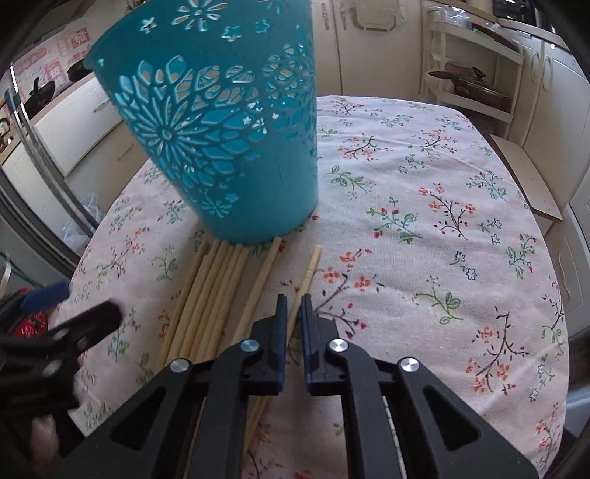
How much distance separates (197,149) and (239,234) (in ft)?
0.240

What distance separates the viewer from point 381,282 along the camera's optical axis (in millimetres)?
130

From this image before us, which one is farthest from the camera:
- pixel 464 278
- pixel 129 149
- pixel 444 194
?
pixel 129 149

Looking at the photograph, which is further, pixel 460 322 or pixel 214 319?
pixel 214 319

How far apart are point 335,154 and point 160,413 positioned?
232mm

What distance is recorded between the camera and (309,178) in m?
0.145

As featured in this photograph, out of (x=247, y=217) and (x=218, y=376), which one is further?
(x=247, y=217)

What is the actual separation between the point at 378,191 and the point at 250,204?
0.349 ft

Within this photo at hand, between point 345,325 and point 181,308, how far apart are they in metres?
0.110

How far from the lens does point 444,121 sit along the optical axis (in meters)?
0.231

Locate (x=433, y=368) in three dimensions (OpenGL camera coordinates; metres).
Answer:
(0.074, -0.066, -0.092)

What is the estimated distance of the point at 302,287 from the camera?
137mm

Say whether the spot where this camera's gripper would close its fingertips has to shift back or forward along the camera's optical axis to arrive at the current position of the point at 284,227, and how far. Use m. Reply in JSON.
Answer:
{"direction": "forward", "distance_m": 0.028}

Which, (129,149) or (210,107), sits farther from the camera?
(129,149)

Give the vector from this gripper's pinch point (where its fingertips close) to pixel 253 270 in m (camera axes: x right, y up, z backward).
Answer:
(-0.030, 0.020, -0.022)

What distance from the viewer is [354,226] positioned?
0.158 m

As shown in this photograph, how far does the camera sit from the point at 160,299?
147 millimetres

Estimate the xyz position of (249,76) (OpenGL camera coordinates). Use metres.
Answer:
(-0.018, 0.067, -0.070)

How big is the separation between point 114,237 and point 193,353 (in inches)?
7.16

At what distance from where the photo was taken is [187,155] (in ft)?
0.300

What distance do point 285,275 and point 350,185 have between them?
97mm

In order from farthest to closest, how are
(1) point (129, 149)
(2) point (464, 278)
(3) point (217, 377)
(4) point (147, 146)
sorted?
(1) point (129, 149) → (2) point (464, 278) → (4) point (147, 146) → (3) point (217, 377)

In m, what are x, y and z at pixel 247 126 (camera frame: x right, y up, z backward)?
(-0.021, 0.053, -0.088)

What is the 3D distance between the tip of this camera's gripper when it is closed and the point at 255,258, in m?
0.049

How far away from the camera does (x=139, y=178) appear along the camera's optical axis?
0.850ft

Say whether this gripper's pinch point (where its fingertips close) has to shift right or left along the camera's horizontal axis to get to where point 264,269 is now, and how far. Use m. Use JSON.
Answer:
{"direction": "left", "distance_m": 0.021}

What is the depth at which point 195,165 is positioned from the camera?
0.320 ft
